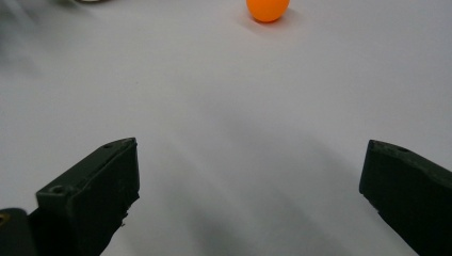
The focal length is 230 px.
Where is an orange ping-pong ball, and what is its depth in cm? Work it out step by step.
Pixel: (273, 12)
Edge pixels: (249, 11), (285, 11)
Size in pixels = 285 - 249 = 36 px
Physical size ~ 3.2 cm
Depth = focal length * physical size / size in pixels = 230 * 3.2 / 36 = 20.4 cm
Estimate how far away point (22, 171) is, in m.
0.145
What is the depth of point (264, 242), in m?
0.115
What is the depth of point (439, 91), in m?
0.164
